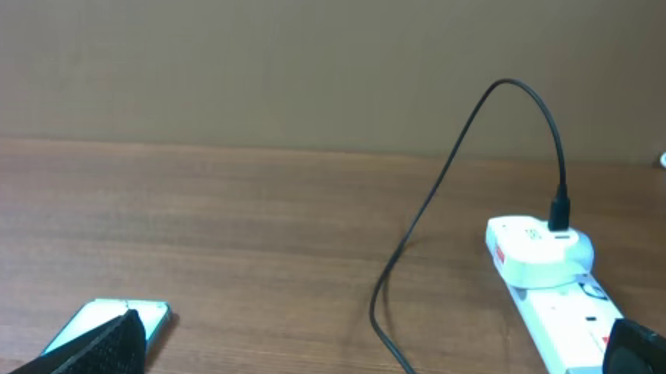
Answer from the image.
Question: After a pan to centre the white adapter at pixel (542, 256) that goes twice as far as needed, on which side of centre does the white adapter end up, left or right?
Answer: left

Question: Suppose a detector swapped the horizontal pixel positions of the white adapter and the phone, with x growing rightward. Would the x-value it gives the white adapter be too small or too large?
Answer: too small

